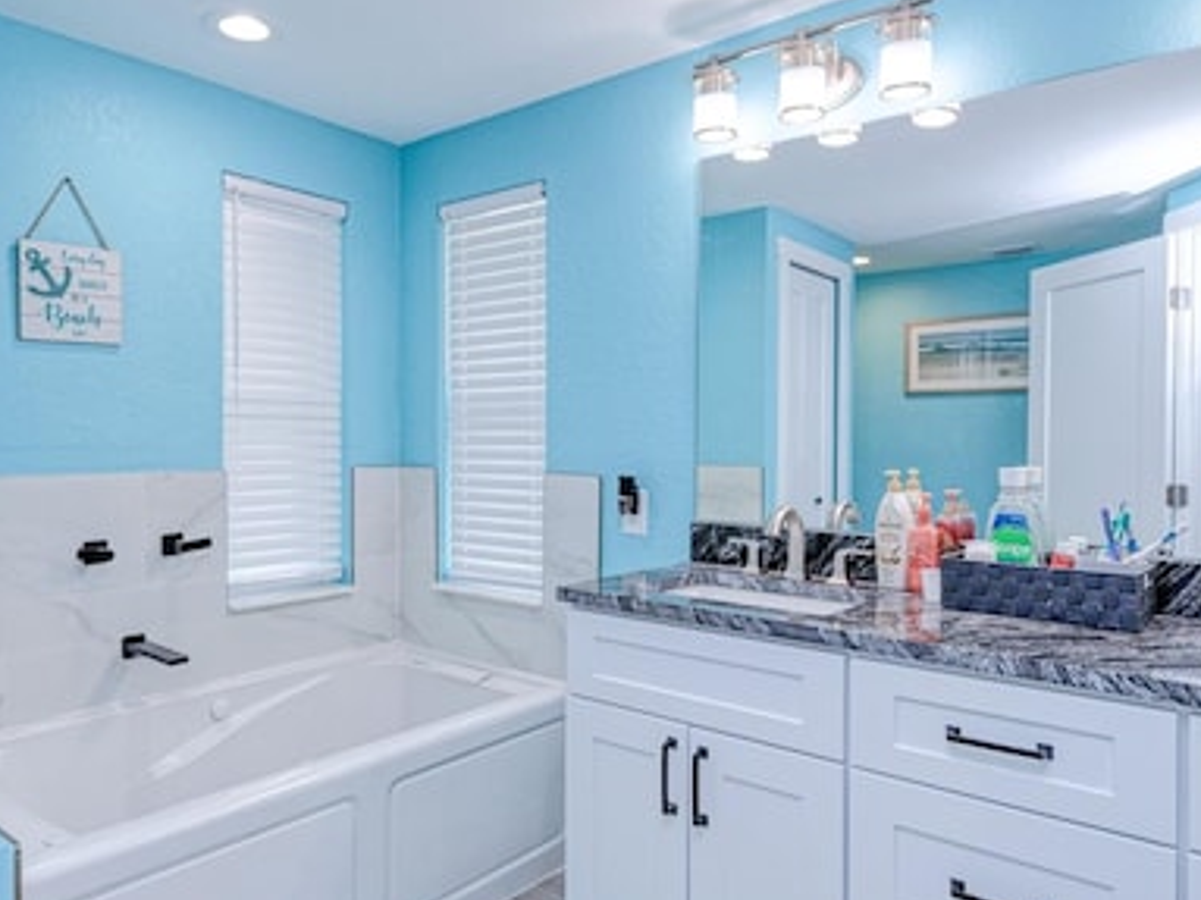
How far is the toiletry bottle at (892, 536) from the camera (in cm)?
222.9
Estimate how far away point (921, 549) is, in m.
2.161
